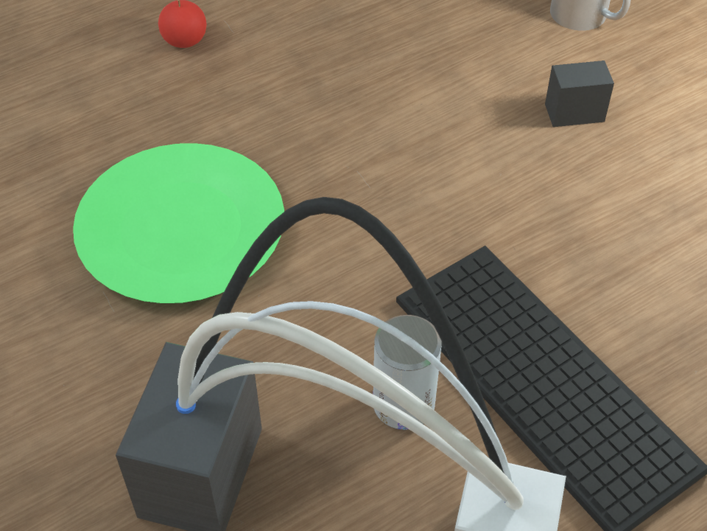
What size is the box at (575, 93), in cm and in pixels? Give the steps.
True size ≈ 8.4 cm
Opposite edges: (546, 96), (612, 90)
Apparent size = √((612 − 546)² + (96 − 90)²) = 66 px
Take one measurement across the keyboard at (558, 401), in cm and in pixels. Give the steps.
True size ≈ 35.5 cm
Opposite edges: (432, 276), (663, 505)
Apparent size = √((663 − 432)² + (505 − 276)²) = 325 px
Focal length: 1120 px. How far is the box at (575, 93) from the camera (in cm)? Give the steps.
Depth = focal length × true size / apparent size = 1120 × 8.4 / 66 = 142.5 cm
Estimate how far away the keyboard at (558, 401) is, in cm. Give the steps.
Depth = focal length × true size / apparent size = 1120 × 35.5 / 325 = 122.3 cm
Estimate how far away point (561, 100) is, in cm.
141.2
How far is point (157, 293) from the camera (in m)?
1.263
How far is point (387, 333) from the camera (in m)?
1.099
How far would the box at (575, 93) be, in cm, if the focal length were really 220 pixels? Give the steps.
Depth = focal length × true size / apparent size = 220 × 8.4 / 66 = 28.0 cm
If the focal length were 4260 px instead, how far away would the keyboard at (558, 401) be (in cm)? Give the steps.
Depth = focal length × true size / apparent size = 4260 × 35.5 / 325 = 465.3 cm
